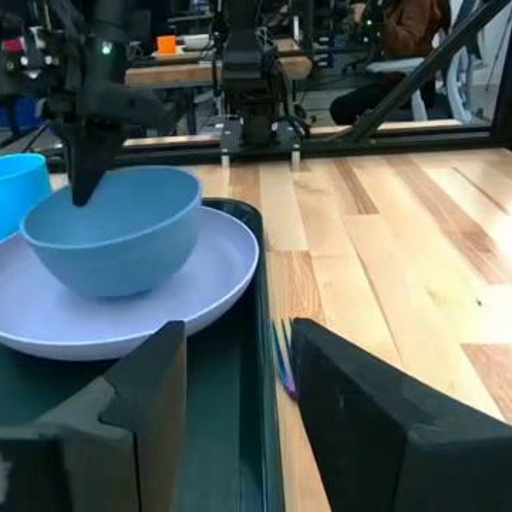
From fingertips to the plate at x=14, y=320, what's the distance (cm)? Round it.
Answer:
32 cm
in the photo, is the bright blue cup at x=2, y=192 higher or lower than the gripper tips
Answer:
Higher
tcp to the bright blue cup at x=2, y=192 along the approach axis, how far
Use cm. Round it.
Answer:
36 cm
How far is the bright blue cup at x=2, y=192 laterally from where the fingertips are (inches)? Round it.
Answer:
Left by 8 in
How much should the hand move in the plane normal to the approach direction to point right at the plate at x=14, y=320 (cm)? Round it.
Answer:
Left by 17 cm, down by 12 cm
